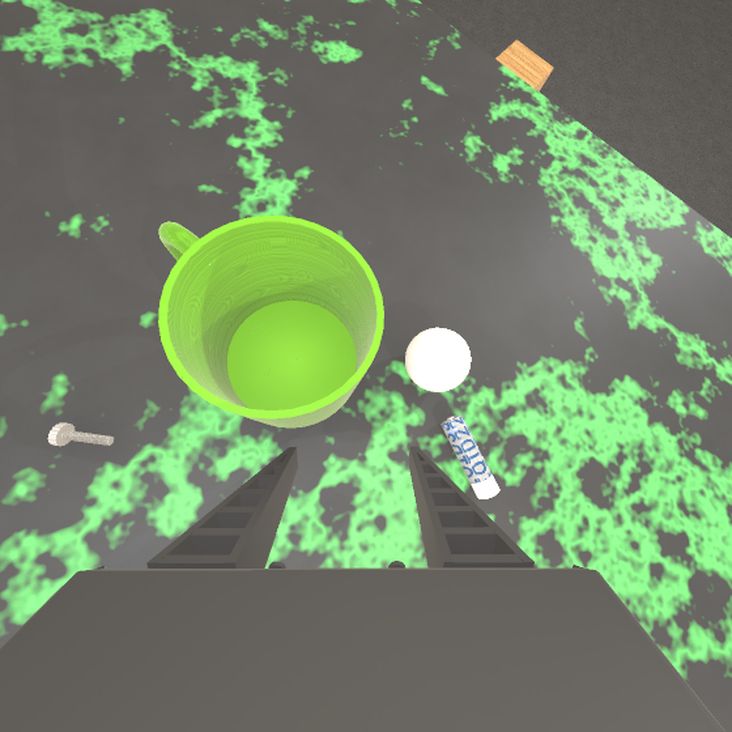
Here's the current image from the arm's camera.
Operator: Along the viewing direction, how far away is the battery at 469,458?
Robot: 7.3 inches
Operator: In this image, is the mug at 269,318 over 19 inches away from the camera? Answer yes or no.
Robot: No
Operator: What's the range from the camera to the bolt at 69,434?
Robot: 6.4 inches
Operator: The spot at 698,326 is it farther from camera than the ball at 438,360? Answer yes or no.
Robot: Yes
